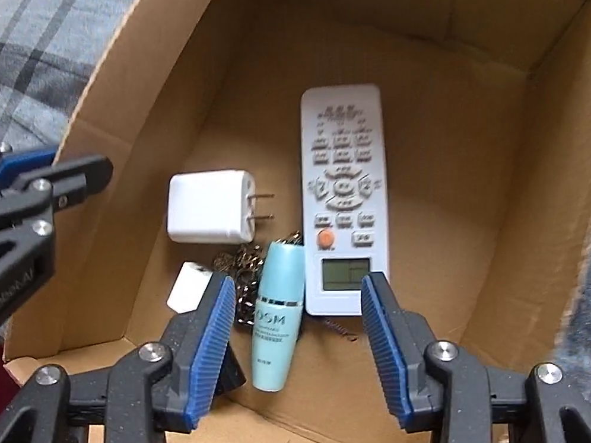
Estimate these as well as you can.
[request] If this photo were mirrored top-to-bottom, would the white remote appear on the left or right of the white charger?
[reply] Right
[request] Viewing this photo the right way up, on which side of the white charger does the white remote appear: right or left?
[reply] Right
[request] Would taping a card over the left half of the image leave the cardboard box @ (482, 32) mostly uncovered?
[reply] Yes
